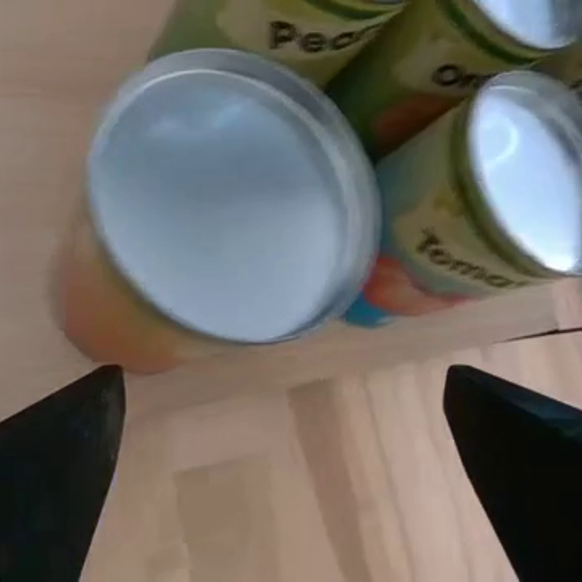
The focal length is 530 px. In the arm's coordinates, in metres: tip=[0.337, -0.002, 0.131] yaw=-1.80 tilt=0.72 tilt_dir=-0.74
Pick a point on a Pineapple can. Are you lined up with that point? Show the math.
Pineapple can: at (222, 210)
Where the gripper would land if it went straight down: (172, 403)
Error right in the picture ≈ -0.017 m (measured parallel to the ground, though from here the point appears right of the landing spot)
Error up in the picture ≈ 0.035 m
Picture right, in the arm's axes = (cos(yaw), sin(yaw)) = (cos(-1.80), sin(-1.80)) = (-0.227, -0.974)
Picture up, in the arm's axes = (-sin(yaw), cos(yaw)) = (0.974, -0.227)
Move = error right × picture right + error up × picture up = -0.017 × (-0.227, -0.974) + 0.035 × (0.974, -0.227) = (0.038, 0.009) m
Target = tip + move = (0.337, -0.002) + (0.038, 0.009) = (0.375, 0.007) m
Distance to move = √(0.038² + 0.009²) = 0.039 m
Lined up (within 0.02 m)? 0.039 ≥ 0.02, so no
